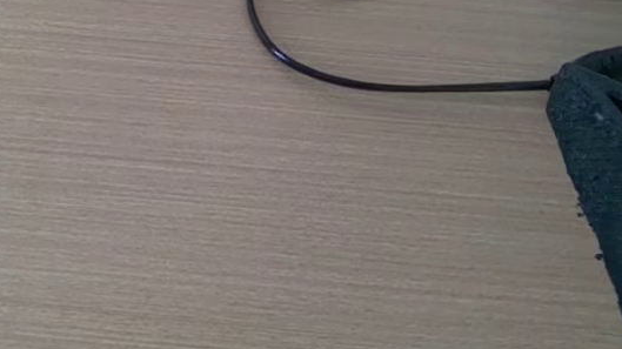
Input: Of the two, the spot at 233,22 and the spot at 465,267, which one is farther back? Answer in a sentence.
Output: The more distant is the spot at 233,22.
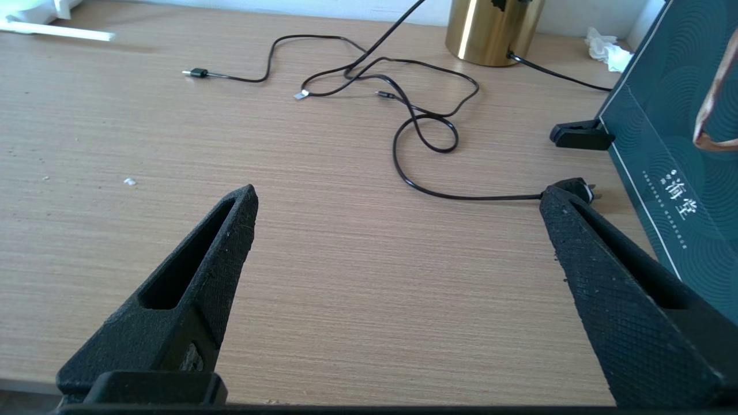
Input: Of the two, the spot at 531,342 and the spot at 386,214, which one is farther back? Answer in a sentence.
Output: The more distant is the spot at 386,214.
